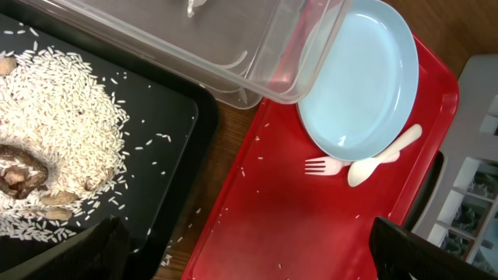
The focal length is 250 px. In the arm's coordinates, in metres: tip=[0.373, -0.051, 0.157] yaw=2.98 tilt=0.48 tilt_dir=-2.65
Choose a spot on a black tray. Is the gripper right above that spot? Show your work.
Black tray: pixel (172, 133)
Where the gripper would land: (183, 147)
Error right in the image ≈ -0.009 m
Error up in the image ≈ 0.015 m
Image right, in the arm's axes = (cos(yaw), sin(yaw)) = (cos(2.98), sin(2.98)) = (-0.987, 0.161)
Image up, in the arm's axes = (-sin(yaw), cos(yaw)) = (-0.161, -0.987)
Move = error right × image right + error up × image up = -0.009 × (-0.987, 0.161) + 0.015 × (-0.161, -0.987) = (0.006, -0.016) m
Goal = tip + move = (0.373, -0.051) + (0.006, -0.016) = (0.379, -0.067) m
Distance to move = √(0.006² + (-0.016)²) = 0.017 m
Lined up (within 0.02 m)? 0.017 < 0.02, so yes
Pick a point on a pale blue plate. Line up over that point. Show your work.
Pale blue plate: pixel (366, 86)
Where the gripper would land: (183, 147)
Error right in the image ≈ 0.229 m
Error up in the image ≈ 0.065 m
Image right, in the arm's axes = (cos(yaw), sin(yaw)) = (cos(2.98), sin(2.98)) = (-0.987, 0.161)
Image up, in the arm's axes = (-sin(yaw), cos(yaw)) = (-0.161, -0.987)
Move = error right × image right + error up × image up = 0.229 × (-0.987, 0.161) + 0.065 × (-0.161, -0.987) = (-0.236, -0.027) m
Goal = tip + move = (0.373, -0.051) + (-0.236, -0.027) = (0.137, -0.078) m
Distance to move = √((-0.236)² + (-0.027)²) = 0.238 m
Lined up before the move (within 0.02 m)? 0.238 ≥ 0.02, so no
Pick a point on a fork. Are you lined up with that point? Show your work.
Fork: pixel (320, 164)
Where the gripper would land: (183, 147)
Error right in the image ≈ 0.163 m
Error up in the image ≈ -0.033 m
Image right, in the arm's axes = (cos(yaw), sin(yaw)) = (cos(2.98), sin(2.98)) = (-0.987, 0.161)
Image up, in the arm's axes = (-sin(yaw), cos(yaw)) = (-0.161, -0.987)
Move = error right × image right + error up × image up = 0.163 × (-0.987, 0.161) + (-0.033) × (-0.161, -0.987) = (-0.156, 0.059) m
Goal = tip + move = (0.373, -0.051) + (-0.156, 0.059) = (0.217, 0.008) m
Distance to move = √((-0.156)² + 0.059²) = 0.167 m
Lined up (within 0.02 m)? 0.167 ≥ 0.02, so no
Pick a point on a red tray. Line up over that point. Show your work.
Red tray: pixel (312, 225)
Where the gripper would land: (183, 147)
Error right in the image ≈ 0.162 m
Error up in the image ≈ -0.116 m
Image right, in the arm's axes = (cos(yaw), sin(yaw)) = (cos(2.98), sin(2.98)) = (-0.987, 0.161)
Image up, in the arm's axes = (-sin(yaw), cos(yaw)) = (-0.161, -0.987)
Move = error right × image right + error up × image up = 0.162 × (-0.987, 0.161) + (-0.116) × (-0.161, -0.987) = (-0.141, 0.141) m
Goal = tip + move = (0.373, -0.051) + (-0.141, 0.141) = (0.232, 0.090) m
Distance to move = √((-0.141)² + 0.141²) = 0.199 m
Lined up before the move (within 0.02 m)? 0.199 ≥ 0.02, so no
